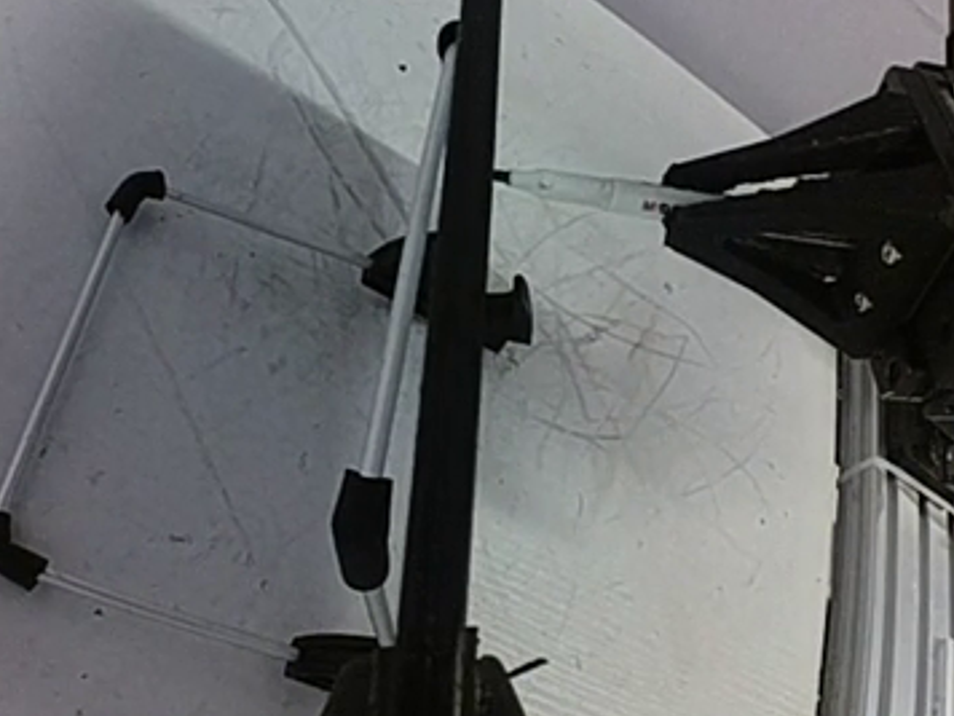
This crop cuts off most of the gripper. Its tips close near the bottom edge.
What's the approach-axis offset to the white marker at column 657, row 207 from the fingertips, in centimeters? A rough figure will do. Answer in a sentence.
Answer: The along-axis distance from the fingertips to the white marker at column 657, row 207 works out to 17 cm.
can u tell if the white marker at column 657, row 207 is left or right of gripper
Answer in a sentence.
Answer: From the hand's current position, the white marker at column 657, row 207 is to the right.
